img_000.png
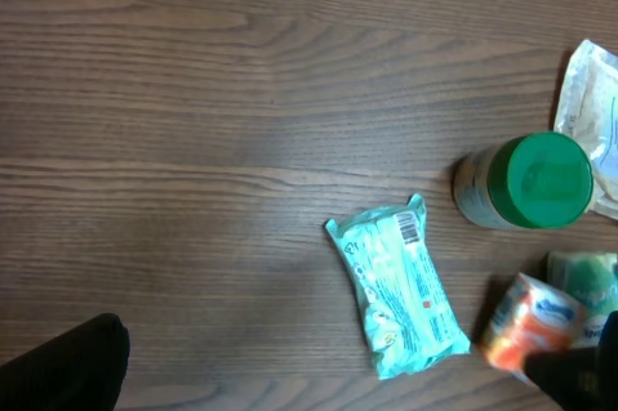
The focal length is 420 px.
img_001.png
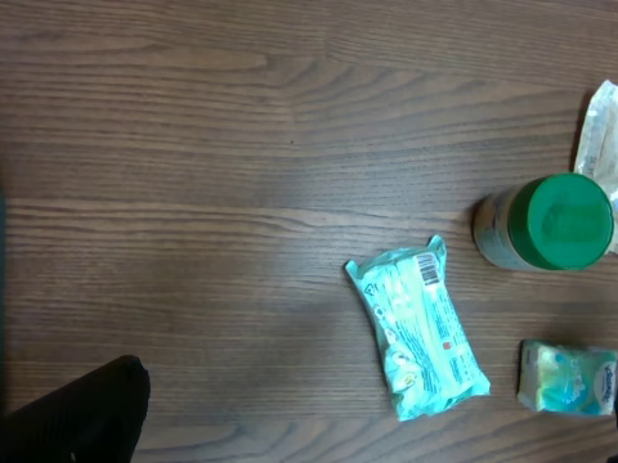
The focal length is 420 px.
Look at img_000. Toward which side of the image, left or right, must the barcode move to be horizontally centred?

left

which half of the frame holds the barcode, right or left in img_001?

right

